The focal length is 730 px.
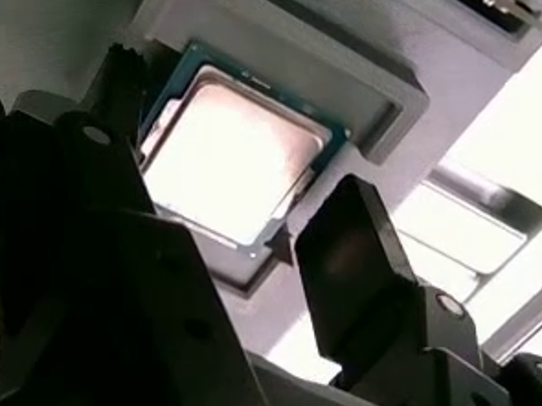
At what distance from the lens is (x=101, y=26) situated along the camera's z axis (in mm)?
144

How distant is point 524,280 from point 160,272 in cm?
13.7

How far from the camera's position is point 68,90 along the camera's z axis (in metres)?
0.15

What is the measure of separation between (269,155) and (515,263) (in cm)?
8.3

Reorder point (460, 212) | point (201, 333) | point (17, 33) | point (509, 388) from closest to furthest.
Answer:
point (201, 333)
point (509, 388)
point (17, 33)
point (460, 212)

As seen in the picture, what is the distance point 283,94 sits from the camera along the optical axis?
0.14 m

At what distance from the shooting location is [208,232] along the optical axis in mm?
158

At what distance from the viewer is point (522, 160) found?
178 mm

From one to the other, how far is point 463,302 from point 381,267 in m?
0.08

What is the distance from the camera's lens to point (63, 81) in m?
0.15

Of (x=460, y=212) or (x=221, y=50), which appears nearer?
(x=221, y=50)

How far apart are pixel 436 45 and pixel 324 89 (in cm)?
2.6

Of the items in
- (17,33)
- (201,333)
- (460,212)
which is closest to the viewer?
(201,333)

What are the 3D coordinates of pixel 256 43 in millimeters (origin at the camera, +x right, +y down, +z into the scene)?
(-3, -30, 138)

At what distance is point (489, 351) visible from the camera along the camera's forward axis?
0.700ft

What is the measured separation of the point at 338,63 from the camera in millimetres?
141

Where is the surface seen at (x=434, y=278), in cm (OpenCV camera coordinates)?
(4.2, 2.0, 19.6)

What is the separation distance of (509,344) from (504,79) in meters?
0.09

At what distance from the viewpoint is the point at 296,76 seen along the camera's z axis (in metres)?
0.14

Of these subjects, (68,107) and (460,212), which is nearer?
(68,107)

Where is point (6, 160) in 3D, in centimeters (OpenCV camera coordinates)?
(-4.0, -0.6, 10.7)
